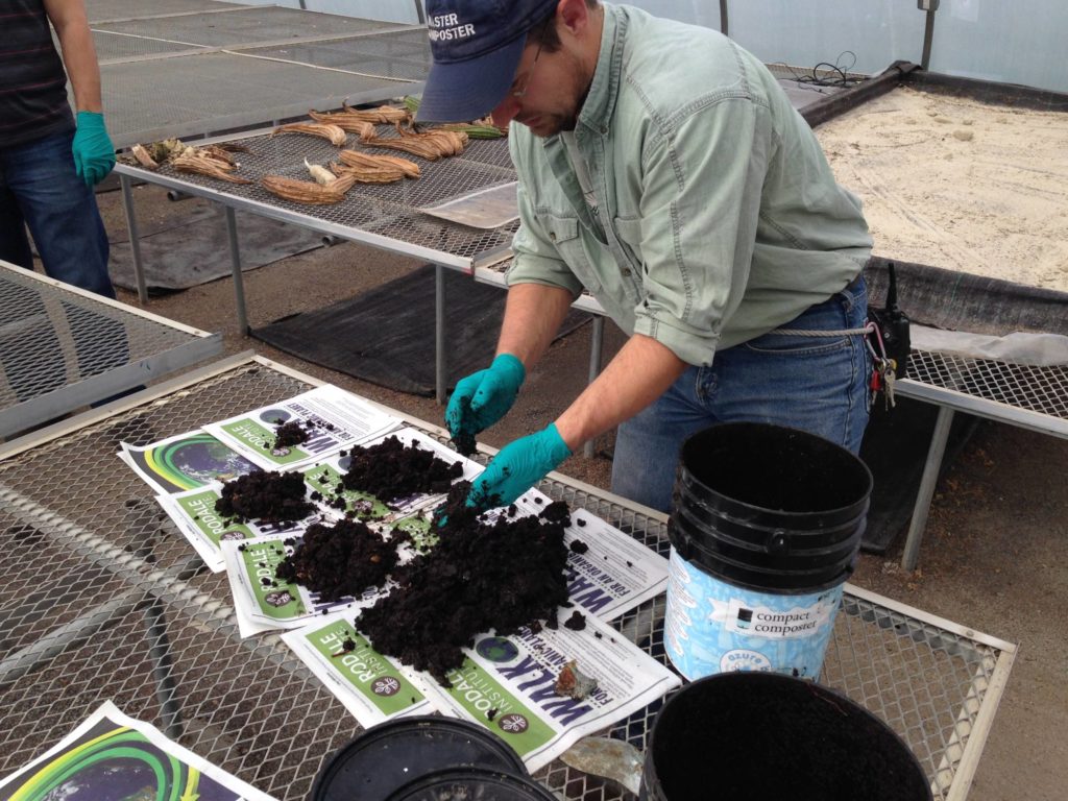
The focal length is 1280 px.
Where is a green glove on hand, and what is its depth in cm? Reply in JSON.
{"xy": [518, 468], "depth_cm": 204.4}
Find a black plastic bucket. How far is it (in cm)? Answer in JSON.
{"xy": [759, 547], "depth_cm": 161.7}
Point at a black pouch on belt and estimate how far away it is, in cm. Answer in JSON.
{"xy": [891, 328], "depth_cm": 242.9}
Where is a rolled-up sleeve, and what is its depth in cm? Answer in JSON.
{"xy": [701, 222], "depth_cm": 189.1}
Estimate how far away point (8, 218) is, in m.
3.516
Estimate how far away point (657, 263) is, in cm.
195.8
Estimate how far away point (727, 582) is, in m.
1.663
